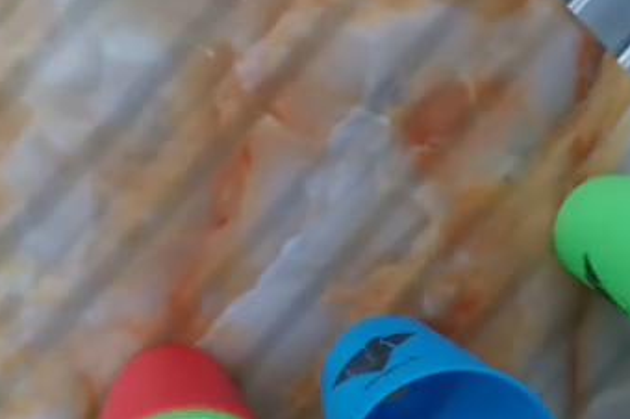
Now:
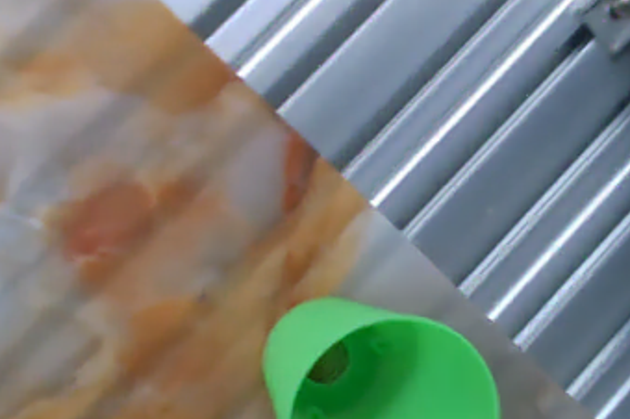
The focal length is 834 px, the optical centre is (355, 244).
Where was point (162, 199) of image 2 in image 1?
[479, 95]
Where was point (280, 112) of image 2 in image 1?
[576, 12]
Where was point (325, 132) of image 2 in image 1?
[611, 28]
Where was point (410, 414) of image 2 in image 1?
out of view
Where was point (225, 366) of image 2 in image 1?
[522, 235]
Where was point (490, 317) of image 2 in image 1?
out of view
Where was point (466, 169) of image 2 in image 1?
out of view
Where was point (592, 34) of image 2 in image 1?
out of view
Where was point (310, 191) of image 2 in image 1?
[596, 83]
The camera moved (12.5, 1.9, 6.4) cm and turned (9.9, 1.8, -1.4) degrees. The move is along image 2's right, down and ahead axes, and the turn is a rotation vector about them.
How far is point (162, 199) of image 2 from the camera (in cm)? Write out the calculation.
Same point in image 1: (479, 95)
Lens distortion: small
With the camera's turn undone = (479, 95) rotated by (-9.9, -1.8, 1.4) degrees = (452, 244)
Parallax in x = 452 - 162 = 290 px
Pixels from centre = 452 - 355 = 97 px
Depth = (focal length · move right - pixels from centre · move ahead) / parallax = (834 · 12.5 - 97 · 6.4) / 290 = (10425 - 620.8) / 290 = 9804.2 / 290 = 33.8 cm
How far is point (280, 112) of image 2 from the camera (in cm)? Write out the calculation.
Same point in image 1: (576, 12)
Lens distortion: small
With the camera's turn undone = (576, 12) rotated by (-9.9, -1.8, 1.4) degrees = (545, 168)
Parallax in x = 545 - 280 = 265 px
Pixels from centre = 545 - 355 = 190 px
Depth = (focal length · move right - pixels from centre · move ahead) / parallax = (834 · 12.5 - 190 · 6.4) / 265 = (10425 - 1216) / 265 = 9209 / 265 = 34.8 cm
